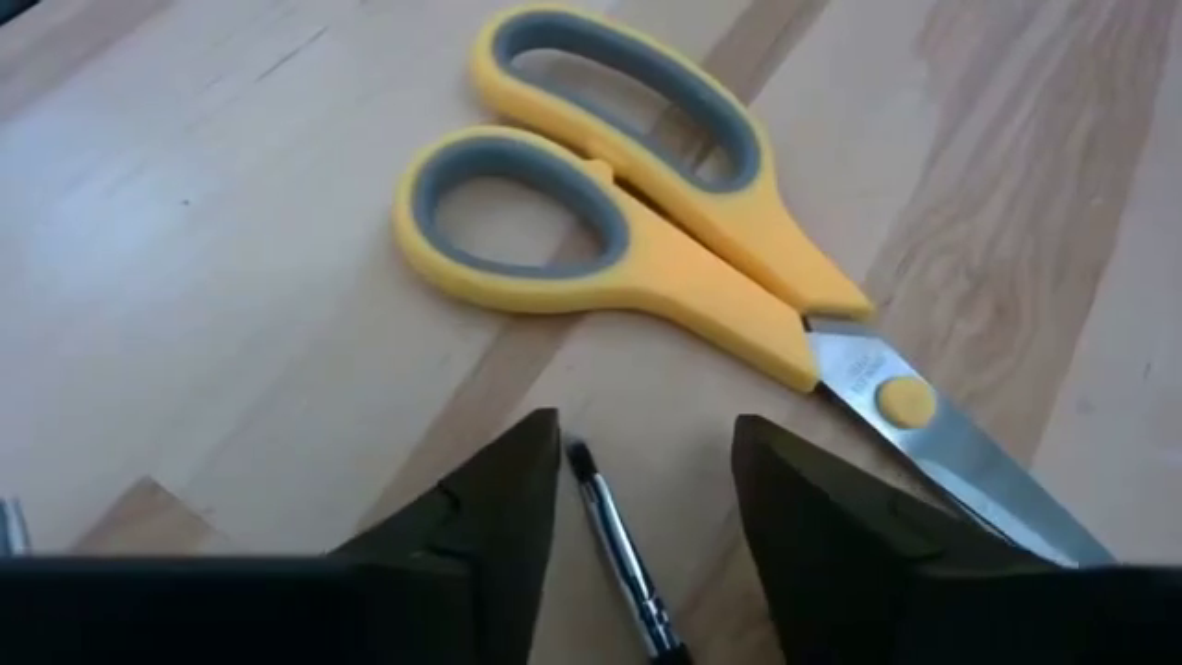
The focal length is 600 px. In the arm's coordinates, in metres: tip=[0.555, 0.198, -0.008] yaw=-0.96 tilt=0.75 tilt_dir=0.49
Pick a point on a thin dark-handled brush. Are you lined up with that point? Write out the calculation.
Thin dark-handled brush: pixel (610, 536)
Spot straight below the gripper: (649, 436)
Error right in the picture ~ -0.009 m
Error up in the picture ~ -0.018 m
Picture right, in the arm's axes = (cos(yaw), sin(yaw)) = (cos(-0.96), sin(-0.96)) = (0.574, -0.819)
Picture up, in the arm's axes = (-sin(yaw), cos(yaw)) = (0.819, 0.574)
Move = error right * picture right + error up * picture up = -0.009 * (0.574, -0.819) + (-0.018) * (0.819, 0.574) = (-0.020, -0.003) m
Target = tip + move = (0.555, 0.198) + (-0.020, -0.003) = (0.535, 0.195) m
Distance to move = sqrt((-0.020)**2 + (-0.003)**2) = 0.02022 m
Lined up (within 0.02 m)? 0.02022 >= 0.02, so no
